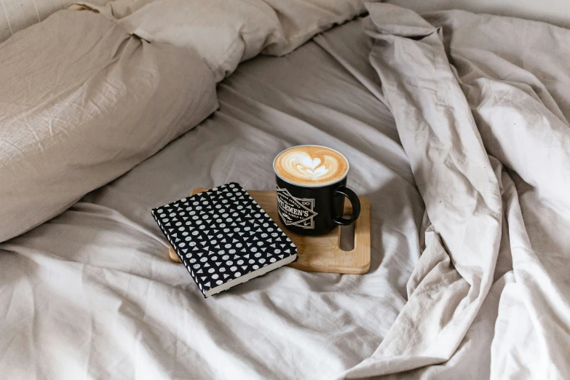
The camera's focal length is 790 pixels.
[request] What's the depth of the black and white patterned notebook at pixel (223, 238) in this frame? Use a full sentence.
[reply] The depth of the black and white patterned notebook at pixel (223, 238) is 36.8 inches.
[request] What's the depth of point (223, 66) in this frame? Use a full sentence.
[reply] The depth of point (223, 66) is 50.2 inches.
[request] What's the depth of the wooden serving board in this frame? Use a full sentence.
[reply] The depth of the wooden serving board is 37.8 inches.
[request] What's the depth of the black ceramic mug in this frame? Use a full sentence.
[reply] The depth of the black ceramic mug is 36.5 inches.
